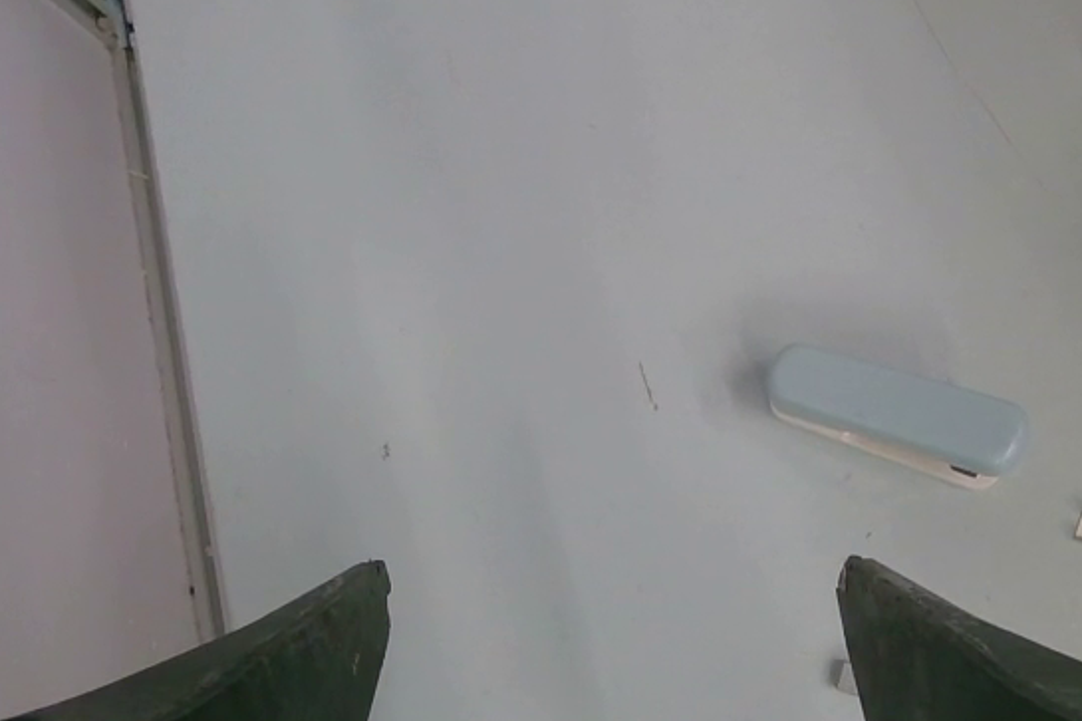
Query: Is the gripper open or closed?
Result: Open
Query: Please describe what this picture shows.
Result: The picture shows a pale, lightly marked surface with a light-blue and white oblong object on the right, two dark gripper fingers at the bottom, and a narrow strip along the left side.
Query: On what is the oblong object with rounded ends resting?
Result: A pale, flat surface
